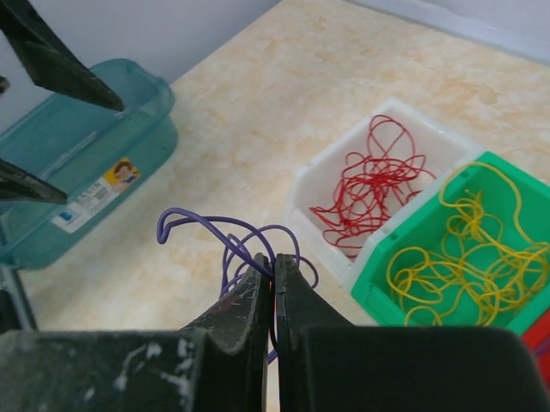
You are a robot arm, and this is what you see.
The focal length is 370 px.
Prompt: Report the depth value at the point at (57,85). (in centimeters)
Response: 29.3 centimeters

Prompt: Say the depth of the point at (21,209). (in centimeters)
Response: 62.4 centimeters

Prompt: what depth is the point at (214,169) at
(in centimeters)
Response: 54.0 centimeters

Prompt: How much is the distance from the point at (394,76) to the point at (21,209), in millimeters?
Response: 631 millimeters

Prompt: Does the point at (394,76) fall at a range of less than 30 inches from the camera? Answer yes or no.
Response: yes

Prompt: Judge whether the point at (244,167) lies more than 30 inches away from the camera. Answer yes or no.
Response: no

